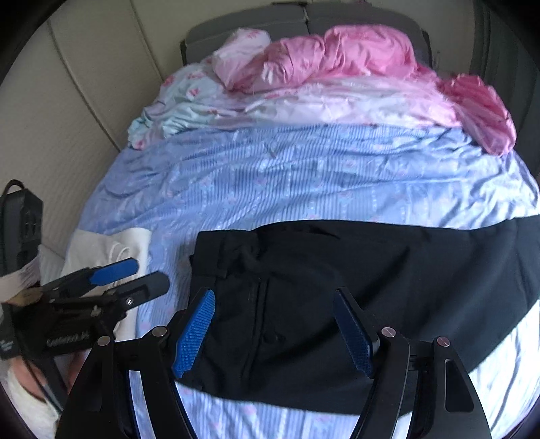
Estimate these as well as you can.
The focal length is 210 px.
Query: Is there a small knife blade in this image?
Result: no
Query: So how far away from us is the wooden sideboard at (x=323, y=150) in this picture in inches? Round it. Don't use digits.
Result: no wooden sideboard visible
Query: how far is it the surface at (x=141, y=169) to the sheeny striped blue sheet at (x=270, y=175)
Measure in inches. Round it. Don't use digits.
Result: sixteen inches
